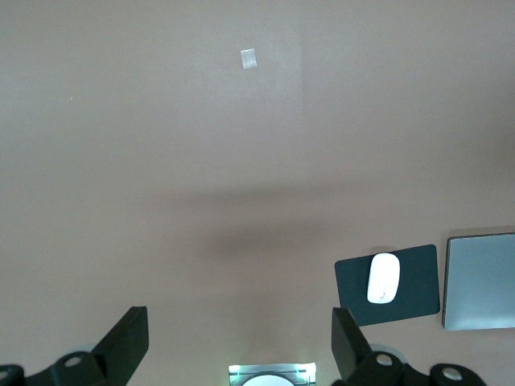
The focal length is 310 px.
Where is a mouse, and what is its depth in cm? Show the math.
Pixel: (385, 267)
Edges: (381, 303), (386, 253)
Span in pixels = sqrt((386 - 381)^2 + (303 - 253)^2) = 50 px
Real span ≈ 10.6 cm
Depth = focal length * real span / span in pixels = 310 * 10.6 / 50 = 65.7 cm
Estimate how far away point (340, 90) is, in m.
0.550
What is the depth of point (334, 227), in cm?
61.2
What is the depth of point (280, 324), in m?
0.666
